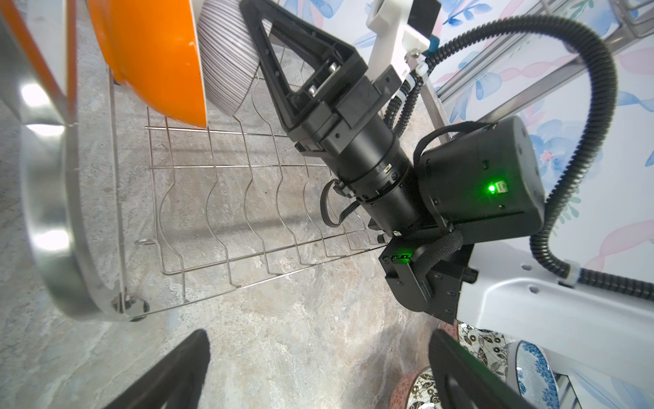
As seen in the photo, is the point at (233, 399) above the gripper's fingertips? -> No.
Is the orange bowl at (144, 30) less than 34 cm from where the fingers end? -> Yes.
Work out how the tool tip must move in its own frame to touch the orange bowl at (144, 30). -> Left 10.9 cm, up 11.7 cm, forward 11.4 cm.
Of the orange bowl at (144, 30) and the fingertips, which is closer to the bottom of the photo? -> The fingertips.
